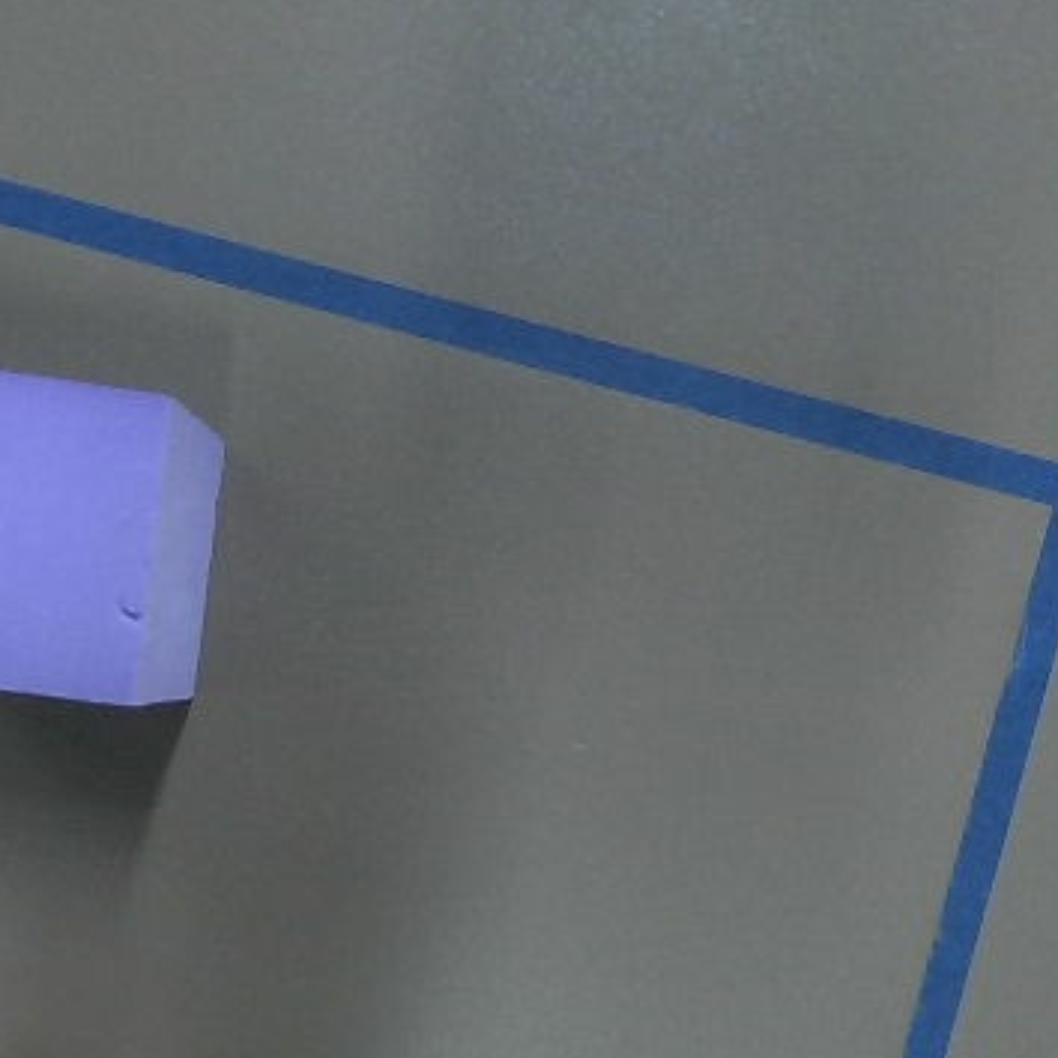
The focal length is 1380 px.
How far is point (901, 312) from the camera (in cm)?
32.4
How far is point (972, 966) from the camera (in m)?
0.328
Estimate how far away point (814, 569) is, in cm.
32.5
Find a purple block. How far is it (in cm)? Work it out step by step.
Position in the image: (25, 521)
Edge pixels: (2, 690), (42, 379)
Apparent size = √((42 − 2)² + (690 − 379)²) = 314 px
Actual size ≈ 6.0 cm
Distance from the camera = focal length × actual size / apparent size = 1380 × 6.0 / 314 = 26.4 cm
